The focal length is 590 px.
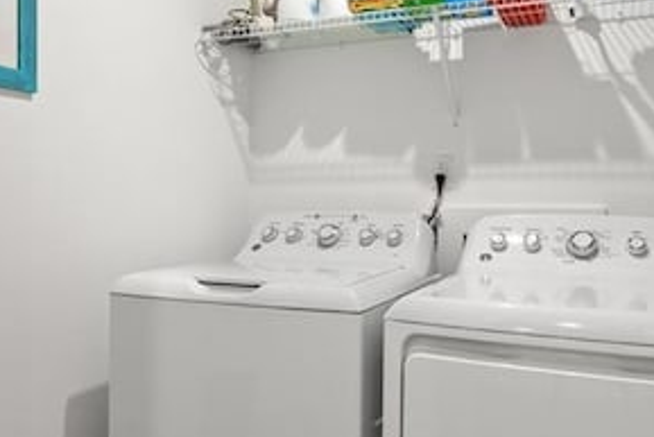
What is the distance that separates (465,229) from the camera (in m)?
1.99

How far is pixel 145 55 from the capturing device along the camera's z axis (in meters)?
1.93

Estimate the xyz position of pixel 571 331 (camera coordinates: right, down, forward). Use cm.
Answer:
(46, 21, 106)

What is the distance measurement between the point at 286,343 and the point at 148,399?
43cm

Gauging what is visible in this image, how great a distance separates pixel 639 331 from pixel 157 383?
1.13 m

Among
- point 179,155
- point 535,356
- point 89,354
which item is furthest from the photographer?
point 179,155

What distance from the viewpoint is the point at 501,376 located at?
3.69ft

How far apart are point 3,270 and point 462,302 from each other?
1.12 meters

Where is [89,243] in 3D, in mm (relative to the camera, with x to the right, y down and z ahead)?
(-664, 73, 1738)

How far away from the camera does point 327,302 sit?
131 centimetres

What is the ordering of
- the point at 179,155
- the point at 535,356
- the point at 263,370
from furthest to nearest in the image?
the point at 179,155 > the point at 263,370 > the point at 535,356

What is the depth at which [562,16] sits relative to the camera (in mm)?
1850

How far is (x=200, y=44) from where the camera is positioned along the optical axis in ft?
7.11

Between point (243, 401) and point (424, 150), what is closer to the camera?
point (243, 401)

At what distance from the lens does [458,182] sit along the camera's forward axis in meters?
2.03

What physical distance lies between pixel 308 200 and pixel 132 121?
719 millimetres

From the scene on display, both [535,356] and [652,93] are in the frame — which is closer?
[535,356]

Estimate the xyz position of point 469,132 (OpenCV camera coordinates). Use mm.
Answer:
(507, -298, 2022)

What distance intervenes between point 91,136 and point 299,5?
2.69 feet

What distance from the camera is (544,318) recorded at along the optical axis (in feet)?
3.56

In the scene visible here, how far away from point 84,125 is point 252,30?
0.67 m

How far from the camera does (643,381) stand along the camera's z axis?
1009mm

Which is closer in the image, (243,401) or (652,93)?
(243,401)
